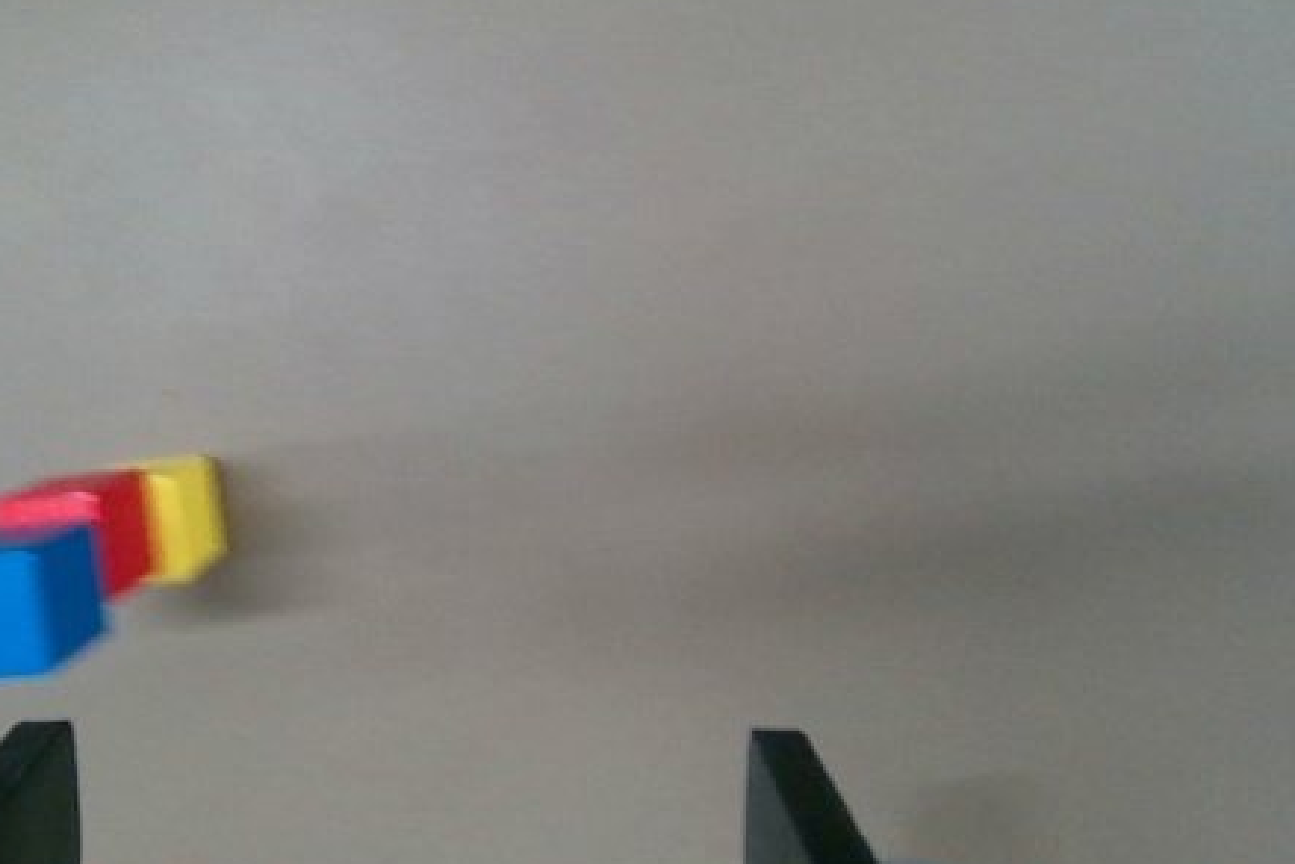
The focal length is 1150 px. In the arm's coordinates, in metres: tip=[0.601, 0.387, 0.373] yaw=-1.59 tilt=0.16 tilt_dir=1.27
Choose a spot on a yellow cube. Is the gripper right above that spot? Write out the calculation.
Yellow cube: at (181, 485)
Spot straight below the gripper: (596, 412)
Error right in the image: about -0.186 m
Error up in the image: about -0.029 m
Image right, in the arm's axes = (cos(yaw), sin(yaw)) = (cos(-1.59), sin(-1.59)) = (-0.019, -1.000)
Image up, in the arm's axes = (-sin(yaw), cos(yaw)) = (1.000, -0.019)
Move = error right * image right + error up * image up = -0.186 * (-0.019, -1.000) + (-0.029) * (1.000, -0.019) = (-0.025, 0.187) m
New position = tip + move = (0.601, 0.387) + (-0.025, 0.187) = (0.576, 0.574) m
Distance to move = sqrt((-0.025)^2 + 0.187^2) = 0.189 m
Lined up (within 0.02 m)? 0.189 >= 0.02, so no
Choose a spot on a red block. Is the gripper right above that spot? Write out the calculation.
Red block: at (95, 499)
Spot straight below the gripper: (596, 412)
Error right in the image: about -0.200 m
Error up in the image: about -0.024 m
Image right, in the arm's axes = (cos(yaw), sin(yaw)) = (cos(-1.59), sin(-1.59)) = (-0.019, -1.000)
Image up, in the arm's axes = (-sin(yaw), cos(yaw)) = (1.000, -0.019)
Move = error right * image right + error up * image up = -0.200 * (-0.019, -1.000) + (-0.024) * (1.000, -0.019) = (-0.020, 0.200) m
New position = tip + move = (0.601, 0.387) + (-0.020, 0.200) = (0.581, 0.587) m
Distance to move = sqrt((-0.020)^2 + 0.200^2) = 0.201 m
Lined up (within 0.02 m)? 0.201 >= 0.02, so no
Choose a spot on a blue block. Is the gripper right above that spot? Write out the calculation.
Blue block: at (10, 603)
Spot straight below the gripper: (596, 412)
Error right in the image: about -0.205 m
Error up in the image: about -0.051 m
Image right, in the arm's axes = (cos(yaw), sin(yaw)) = (cos(-1.59), sin(-1.59)) = (-0.019, -1.000)
Image up, in the arm's axes = (-sin(yaw), cos(yaw)) = (1.000, -0.019)
Move = error right * image right + error up * image up = -0.205 * (-0.019, -1.000) + (-0.051) * (1.000, -0.019) = (-0.047, 0.206) m
New position = tip + move = (0.601, 0.387) + (-0.047, 0.206) = (0.554, 0.593) m
Distance to move = sqrt((-0.047)^2 + 0.206^2) = 0.211 m
Lined up (within 0.02 m)? 0.211 >= 0.02, so no
